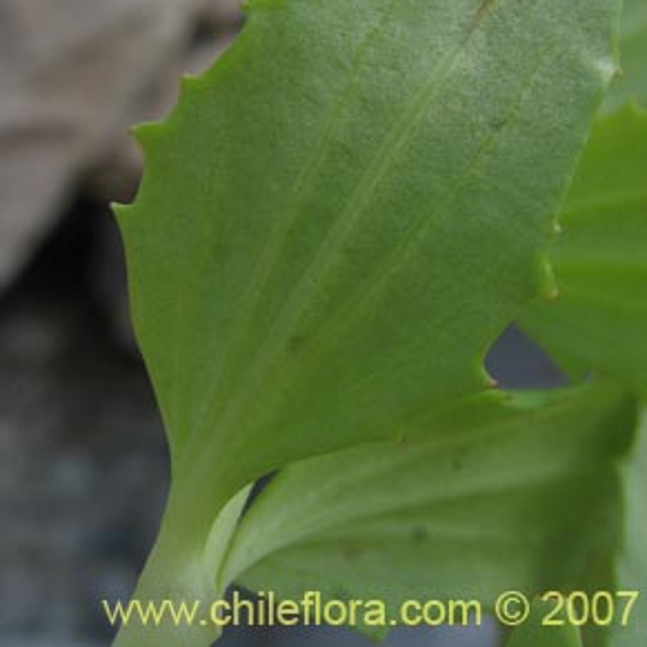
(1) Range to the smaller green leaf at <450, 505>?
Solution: 15.3 cm
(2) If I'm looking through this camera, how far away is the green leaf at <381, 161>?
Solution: 13.2 cm
